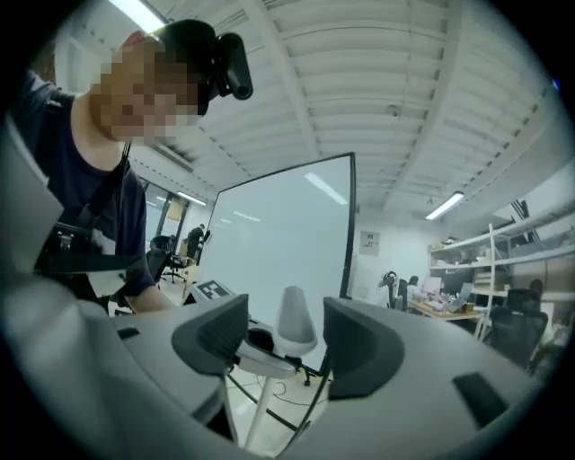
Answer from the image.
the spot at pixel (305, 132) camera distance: 59.2 inches.
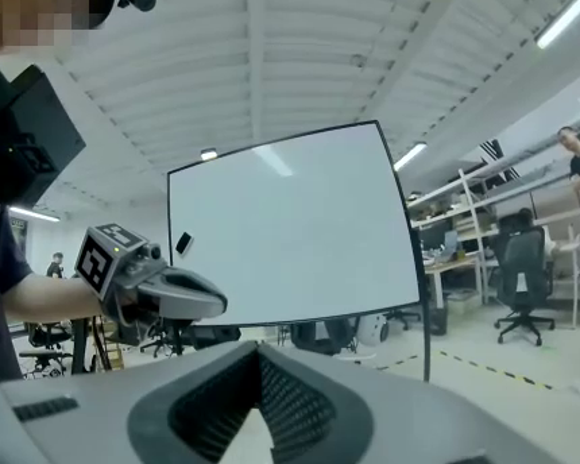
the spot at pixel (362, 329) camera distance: 61.3 inches.
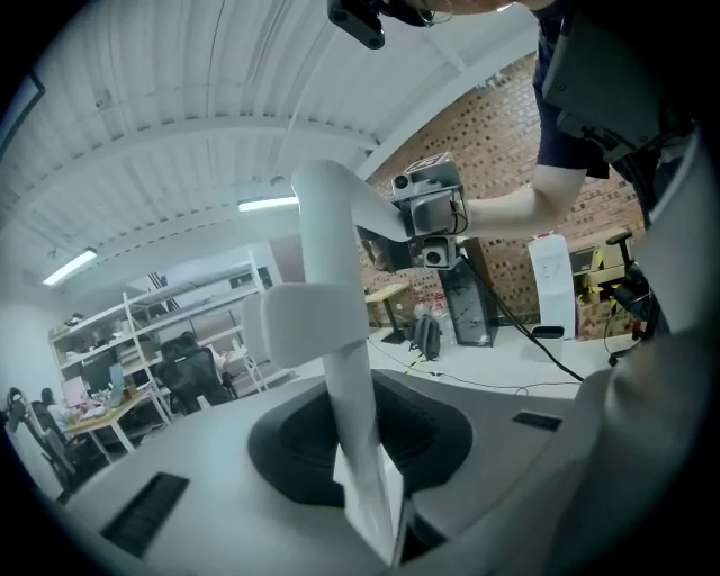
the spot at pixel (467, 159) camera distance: 52.4 inches.
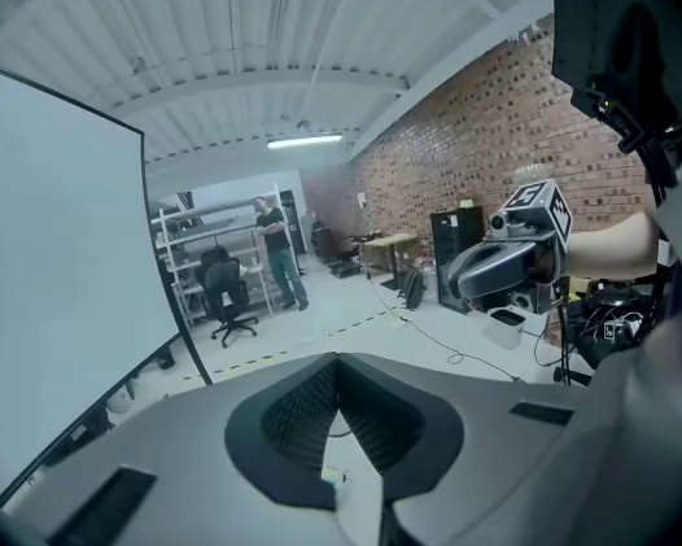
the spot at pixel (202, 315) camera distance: 114.1 inches.
